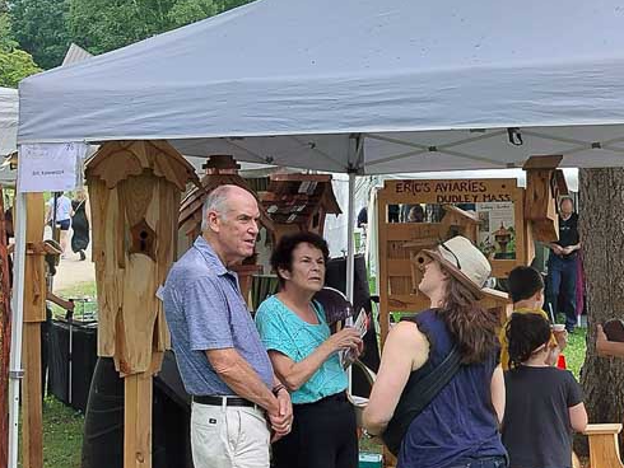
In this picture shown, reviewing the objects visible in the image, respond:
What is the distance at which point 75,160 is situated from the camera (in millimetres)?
4030

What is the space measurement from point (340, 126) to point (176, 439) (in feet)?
9.89

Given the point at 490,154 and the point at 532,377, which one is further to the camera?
the point at 490,154

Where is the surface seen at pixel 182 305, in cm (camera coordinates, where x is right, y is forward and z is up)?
(-41, 358, -23)

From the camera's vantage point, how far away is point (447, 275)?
3366 mm

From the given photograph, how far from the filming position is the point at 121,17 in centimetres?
5323

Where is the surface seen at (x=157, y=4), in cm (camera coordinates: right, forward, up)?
(-713, 5241, 1059)

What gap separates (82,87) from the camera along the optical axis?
4016 millimetres

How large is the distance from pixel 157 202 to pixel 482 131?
86.6 inches

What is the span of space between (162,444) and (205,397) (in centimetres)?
267

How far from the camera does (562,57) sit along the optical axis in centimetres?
364

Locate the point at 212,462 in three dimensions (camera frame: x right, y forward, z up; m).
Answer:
(-0.31, 3.59, -0.72)

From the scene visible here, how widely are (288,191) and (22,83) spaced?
182 centimetres

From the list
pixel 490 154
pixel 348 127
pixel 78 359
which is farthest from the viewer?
pixel 78 359

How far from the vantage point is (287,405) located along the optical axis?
12.0 ft

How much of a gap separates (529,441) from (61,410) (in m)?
5.70

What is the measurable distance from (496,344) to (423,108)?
2.68ft

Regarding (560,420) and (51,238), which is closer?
(560,420)

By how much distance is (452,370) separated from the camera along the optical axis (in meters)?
3.29

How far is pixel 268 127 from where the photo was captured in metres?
3.80

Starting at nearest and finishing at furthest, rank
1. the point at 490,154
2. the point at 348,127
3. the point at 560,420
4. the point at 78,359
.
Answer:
the point at 348,127 → the point at 560,420 → the point at 490,154 → the point at 78,359

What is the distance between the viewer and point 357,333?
3.76 meters

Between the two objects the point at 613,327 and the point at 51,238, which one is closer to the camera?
the point at 613,327
